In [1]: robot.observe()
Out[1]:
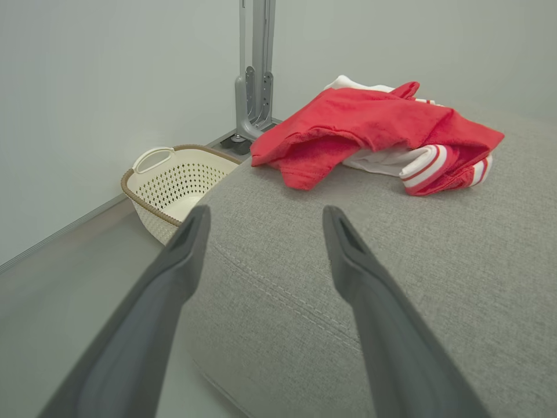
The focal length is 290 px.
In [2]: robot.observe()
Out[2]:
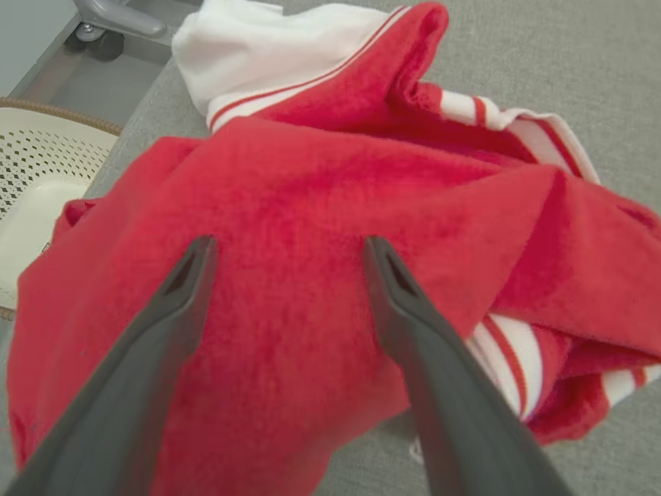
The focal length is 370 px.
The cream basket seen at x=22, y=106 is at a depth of 40.7 centimetres.
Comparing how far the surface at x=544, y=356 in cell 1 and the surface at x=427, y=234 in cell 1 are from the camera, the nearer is the surface at x=544, y=356 in cell 1.
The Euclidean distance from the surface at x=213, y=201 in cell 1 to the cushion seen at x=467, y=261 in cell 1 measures 22.5 centimetres.
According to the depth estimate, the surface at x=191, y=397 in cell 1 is 42.5 centimetres from the camera.
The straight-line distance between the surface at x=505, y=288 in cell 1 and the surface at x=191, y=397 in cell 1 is 43.1 centimetres.
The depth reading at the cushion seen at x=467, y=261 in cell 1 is 22.1 centimetres.
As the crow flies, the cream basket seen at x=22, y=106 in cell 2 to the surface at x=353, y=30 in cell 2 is 48.7 centimetres.
